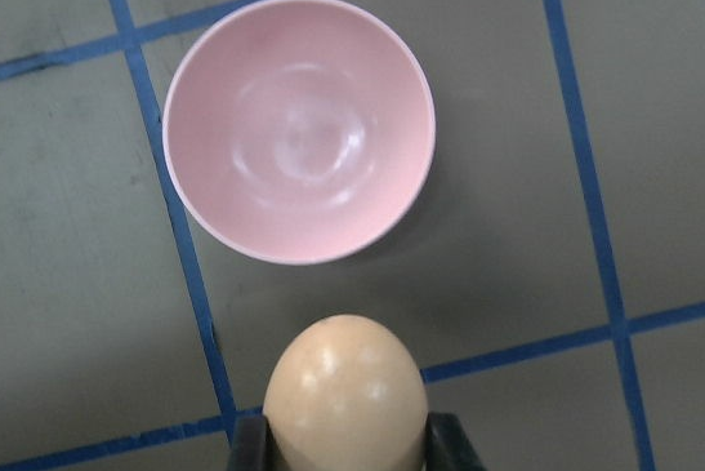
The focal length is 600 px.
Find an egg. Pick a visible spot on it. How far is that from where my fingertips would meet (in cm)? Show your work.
Where the fingertips would meet: at (344, 451), depth ≈ 16.0 cm
Egg: at (344, 403), depth ≈ 14.3 cm
Forward = object depth − fingertip depth = 14.3 − 16.0 = -1.7 cm
Right of the fingertips ≈ -0.1 cm
Down from the fingertips ≈ -1.8 cm
Total distance = √(forward² + right² + down²) = √((-1.7)² + (-0.1)² + (-1.8)²) = 2.5 cm
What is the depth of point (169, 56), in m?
0.349
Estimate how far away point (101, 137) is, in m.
0.354
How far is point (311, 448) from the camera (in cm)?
14.3
